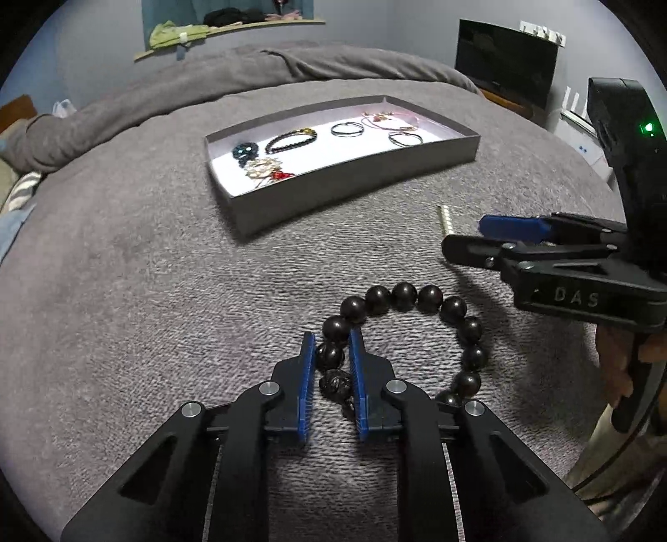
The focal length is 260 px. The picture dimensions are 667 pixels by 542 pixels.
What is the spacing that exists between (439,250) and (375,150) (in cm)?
16.7

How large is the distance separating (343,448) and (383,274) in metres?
0.101

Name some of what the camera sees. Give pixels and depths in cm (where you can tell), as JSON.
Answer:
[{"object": "dark beaded bracelet", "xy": [417, 296]}, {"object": "grey tray", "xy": [354, 179], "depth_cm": 19.7}, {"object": "dark television", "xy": [505, 71]}]

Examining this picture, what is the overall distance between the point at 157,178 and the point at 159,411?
290mm

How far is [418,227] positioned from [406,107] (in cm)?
27.1

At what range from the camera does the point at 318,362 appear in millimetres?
117

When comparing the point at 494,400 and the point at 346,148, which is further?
the point at 346,148

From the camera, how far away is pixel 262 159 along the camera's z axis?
26.0 cm

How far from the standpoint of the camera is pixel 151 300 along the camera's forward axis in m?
0.145

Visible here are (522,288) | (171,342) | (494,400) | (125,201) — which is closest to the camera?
(522,288)

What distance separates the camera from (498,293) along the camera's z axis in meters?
0.141

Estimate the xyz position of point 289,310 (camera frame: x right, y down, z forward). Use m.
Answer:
(-0.025, 0.020, 0.141)

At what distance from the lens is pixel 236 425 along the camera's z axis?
0.198 feet

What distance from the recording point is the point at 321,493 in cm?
8.1

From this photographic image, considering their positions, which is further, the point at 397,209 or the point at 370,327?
the point at 397,209

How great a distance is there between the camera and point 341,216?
19.2 centimetres

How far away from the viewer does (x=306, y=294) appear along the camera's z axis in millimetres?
148

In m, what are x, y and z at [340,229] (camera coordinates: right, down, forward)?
(0.005, -0.032, 0.181)
